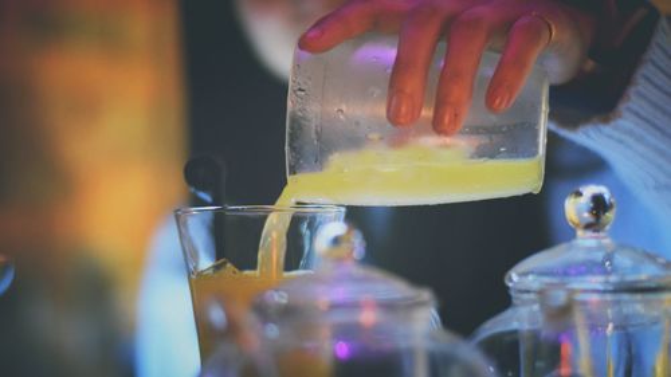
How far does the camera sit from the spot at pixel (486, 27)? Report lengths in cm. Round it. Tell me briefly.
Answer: It's roughly 89 cm from the lens.
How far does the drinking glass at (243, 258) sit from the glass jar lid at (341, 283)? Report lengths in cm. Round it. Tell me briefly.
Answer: Close to 22 cm.
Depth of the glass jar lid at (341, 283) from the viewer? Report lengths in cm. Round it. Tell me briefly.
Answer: Its depth is about 59 cm.
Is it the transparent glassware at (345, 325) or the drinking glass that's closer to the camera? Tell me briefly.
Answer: The transparent glassware.
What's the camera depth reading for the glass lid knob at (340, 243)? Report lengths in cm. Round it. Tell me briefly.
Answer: Somewhere near 60 cm.
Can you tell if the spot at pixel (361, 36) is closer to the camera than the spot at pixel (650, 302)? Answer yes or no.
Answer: no
